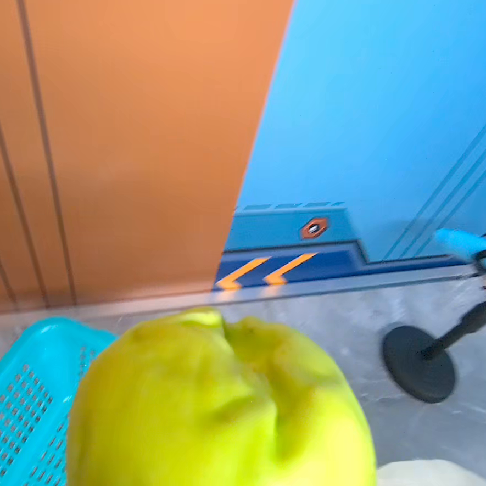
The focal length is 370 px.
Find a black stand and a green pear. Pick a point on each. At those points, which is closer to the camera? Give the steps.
Black stand: at (419, 364), depth ≈ 56.5 cm
Green pear: at (222, 446), depth ≈ 5.8 cm
Comparison: 5.8 < 56.5
Answer: green pear
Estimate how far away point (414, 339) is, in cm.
59.1
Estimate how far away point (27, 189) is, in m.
0.36
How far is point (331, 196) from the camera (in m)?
0.50
